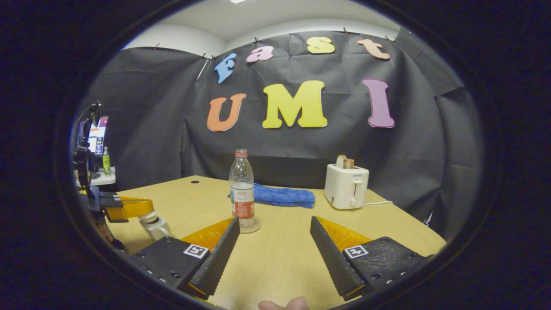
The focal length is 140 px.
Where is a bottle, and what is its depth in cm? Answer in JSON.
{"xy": [242, 179], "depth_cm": 31.1}
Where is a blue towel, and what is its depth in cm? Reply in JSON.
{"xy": [287, 197], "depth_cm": 53.0}
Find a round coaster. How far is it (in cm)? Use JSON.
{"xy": [246, 230], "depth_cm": 31.9}
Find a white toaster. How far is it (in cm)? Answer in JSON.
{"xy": [345, 180], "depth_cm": 43.0}
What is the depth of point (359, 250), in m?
0.06
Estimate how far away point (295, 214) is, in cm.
44.3
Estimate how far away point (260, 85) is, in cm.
78.2
